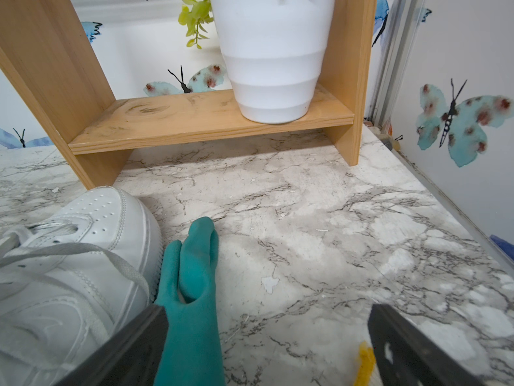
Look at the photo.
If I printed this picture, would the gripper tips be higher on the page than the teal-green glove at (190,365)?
Yes.
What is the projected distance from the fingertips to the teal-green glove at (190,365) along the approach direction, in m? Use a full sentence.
Along the tool axis, the teal-green glove at (190,365) sits beyond the tool tip by 0.009 metres.
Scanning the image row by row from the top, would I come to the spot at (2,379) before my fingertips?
No.
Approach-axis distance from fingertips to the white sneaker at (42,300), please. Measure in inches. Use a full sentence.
The white sneaker at (42,300) lies ahead of the gripper tips, along the gripper axis, by 0.6 inches.
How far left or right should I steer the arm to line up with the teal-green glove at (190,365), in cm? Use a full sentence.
In the left-right direction, the teal-green glove at (190,365) is displaced from the claw by 4.3 centimetres to the left.
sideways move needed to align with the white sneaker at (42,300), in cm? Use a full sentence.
In the left-right direction, the white sneaker at (42,300) is displaced from the claw by 11.4 centimetres to the left.
